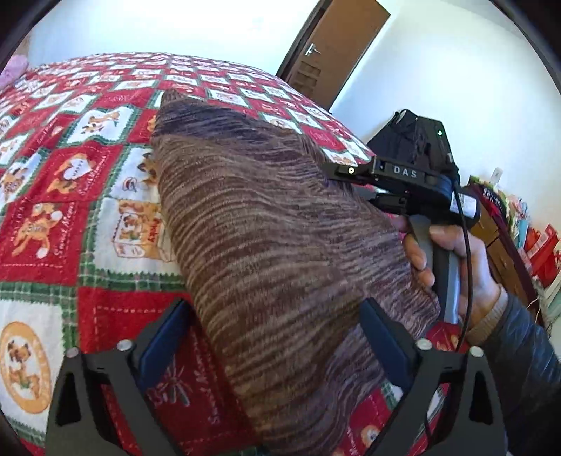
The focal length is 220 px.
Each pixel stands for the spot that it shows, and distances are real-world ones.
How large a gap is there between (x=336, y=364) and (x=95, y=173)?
21.9 cm

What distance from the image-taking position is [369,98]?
184.8 cm

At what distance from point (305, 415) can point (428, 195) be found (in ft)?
0.63

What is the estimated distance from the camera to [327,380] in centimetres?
8.5

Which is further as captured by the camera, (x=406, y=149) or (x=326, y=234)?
(x=406, y=149)

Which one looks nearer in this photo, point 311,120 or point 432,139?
point 432,139

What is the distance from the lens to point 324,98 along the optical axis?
2.06 metres

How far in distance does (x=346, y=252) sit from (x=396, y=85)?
7.982ft

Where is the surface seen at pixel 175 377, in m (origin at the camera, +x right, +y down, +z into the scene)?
(-0.051, 0.071, 0.084)

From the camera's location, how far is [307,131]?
0.39 meters

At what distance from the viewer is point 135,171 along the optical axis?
0.15 meters

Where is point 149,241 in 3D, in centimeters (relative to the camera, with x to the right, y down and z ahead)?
(-8.0, 0.2, 12.2)

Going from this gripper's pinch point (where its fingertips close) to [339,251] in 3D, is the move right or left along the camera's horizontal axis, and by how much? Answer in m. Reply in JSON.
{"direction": "right", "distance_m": 0.049}

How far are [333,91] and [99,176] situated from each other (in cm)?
267.8

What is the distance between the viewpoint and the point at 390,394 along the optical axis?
11.5 centimetres

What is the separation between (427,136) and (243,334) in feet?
0.77

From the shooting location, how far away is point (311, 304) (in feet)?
0.32

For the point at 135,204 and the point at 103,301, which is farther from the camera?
the point at 135,204

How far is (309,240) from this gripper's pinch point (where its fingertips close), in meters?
0.04

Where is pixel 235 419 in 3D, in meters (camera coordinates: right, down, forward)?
(-0.020, 0.095, 0.082)

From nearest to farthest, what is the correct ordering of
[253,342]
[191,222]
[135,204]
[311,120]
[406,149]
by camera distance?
[253,342] → [191,222] → [135,204] → [311,120] → [406,149]

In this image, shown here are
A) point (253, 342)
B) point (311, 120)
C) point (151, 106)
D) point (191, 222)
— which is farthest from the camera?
point (311, 120)

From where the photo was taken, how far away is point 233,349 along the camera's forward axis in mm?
80

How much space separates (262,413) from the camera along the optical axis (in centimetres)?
6.9

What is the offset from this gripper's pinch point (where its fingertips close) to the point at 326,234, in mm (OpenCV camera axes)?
(40, -38, 27)

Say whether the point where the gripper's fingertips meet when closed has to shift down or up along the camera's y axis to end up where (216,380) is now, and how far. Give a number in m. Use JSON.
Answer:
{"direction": "down", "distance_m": 0.041}
